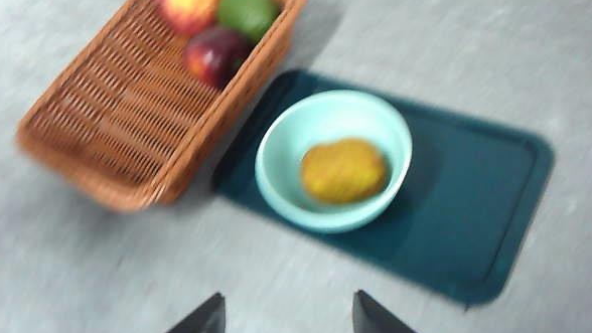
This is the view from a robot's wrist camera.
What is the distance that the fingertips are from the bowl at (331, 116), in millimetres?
292
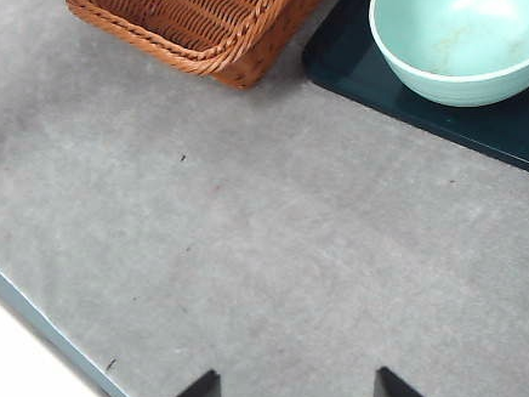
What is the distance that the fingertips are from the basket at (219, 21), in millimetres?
392
